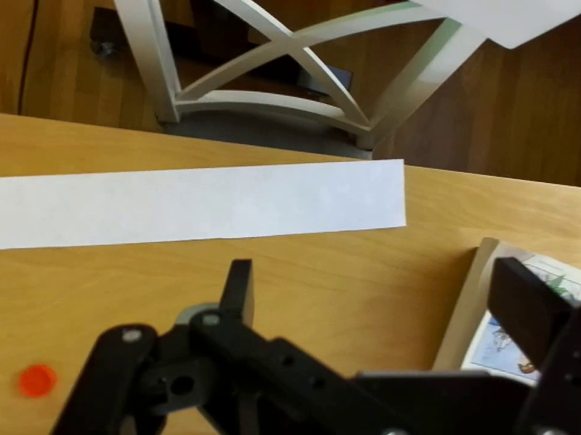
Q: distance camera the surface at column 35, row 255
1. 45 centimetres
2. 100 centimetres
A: 1
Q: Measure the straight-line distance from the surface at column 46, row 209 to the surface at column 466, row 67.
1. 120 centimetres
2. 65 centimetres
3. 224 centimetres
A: 1
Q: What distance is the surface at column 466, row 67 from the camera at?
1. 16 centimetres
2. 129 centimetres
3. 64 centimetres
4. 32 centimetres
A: 2
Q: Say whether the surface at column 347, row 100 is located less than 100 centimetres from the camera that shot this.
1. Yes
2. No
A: 1
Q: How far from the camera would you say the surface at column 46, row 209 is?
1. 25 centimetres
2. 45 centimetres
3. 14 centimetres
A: 2
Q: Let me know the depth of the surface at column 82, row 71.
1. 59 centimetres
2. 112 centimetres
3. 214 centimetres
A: 2
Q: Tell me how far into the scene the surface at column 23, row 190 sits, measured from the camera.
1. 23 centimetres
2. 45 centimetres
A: 2
